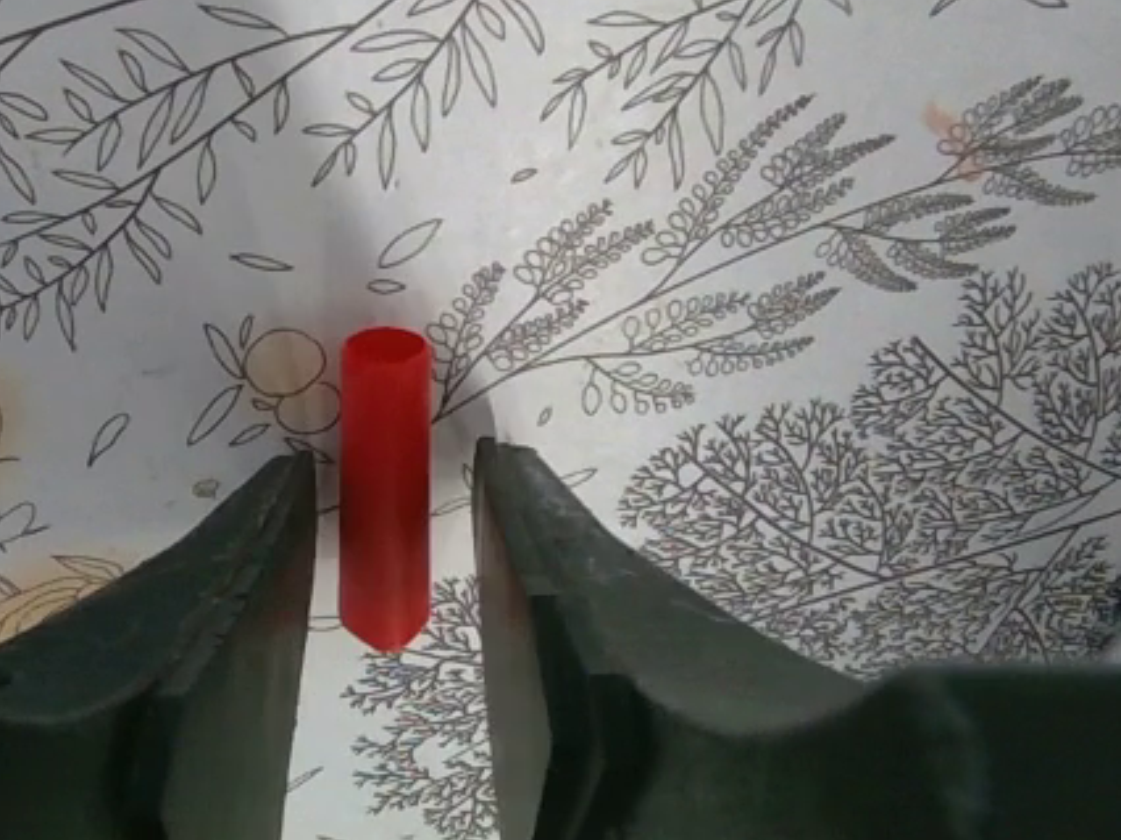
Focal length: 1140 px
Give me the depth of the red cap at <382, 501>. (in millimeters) 143
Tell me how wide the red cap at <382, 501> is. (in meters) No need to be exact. 0.01
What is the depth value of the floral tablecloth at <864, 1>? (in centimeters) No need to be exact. 14
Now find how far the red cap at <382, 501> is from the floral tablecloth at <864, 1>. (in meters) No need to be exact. 0.09
